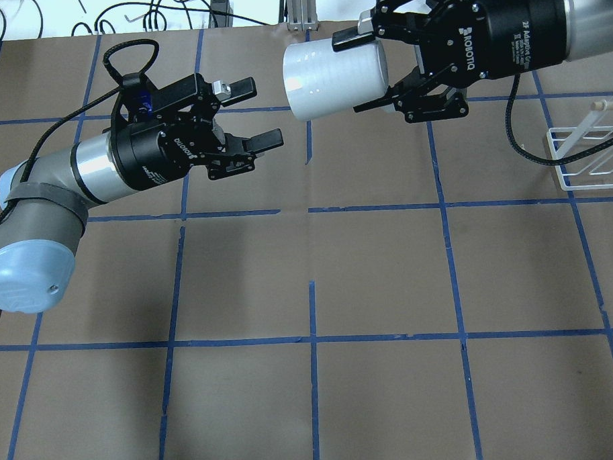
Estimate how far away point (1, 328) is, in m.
0.82
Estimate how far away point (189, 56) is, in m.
1.05
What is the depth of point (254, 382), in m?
0.77
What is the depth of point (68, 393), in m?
0.77
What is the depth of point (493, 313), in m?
0.79
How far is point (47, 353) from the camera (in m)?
0.80
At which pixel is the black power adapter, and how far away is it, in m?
(221, 4), 1.212 m
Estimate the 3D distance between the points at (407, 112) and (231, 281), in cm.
49.4
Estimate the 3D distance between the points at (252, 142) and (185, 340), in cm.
40.5
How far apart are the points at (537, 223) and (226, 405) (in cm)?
62.7
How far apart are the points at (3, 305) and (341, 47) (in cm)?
40.5
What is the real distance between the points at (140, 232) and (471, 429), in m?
0.66
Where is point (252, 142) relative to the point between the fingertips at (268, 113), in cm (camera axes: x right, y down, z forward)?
-2.2, 2.4, 4.7
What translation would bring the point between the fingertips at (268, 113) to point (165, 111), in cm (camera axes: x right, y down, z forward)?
-9.8, 0.9, -5.0
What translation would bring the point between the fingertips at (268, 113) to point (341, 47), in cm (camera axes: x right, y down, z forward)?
7.1, -3.4, -10.6
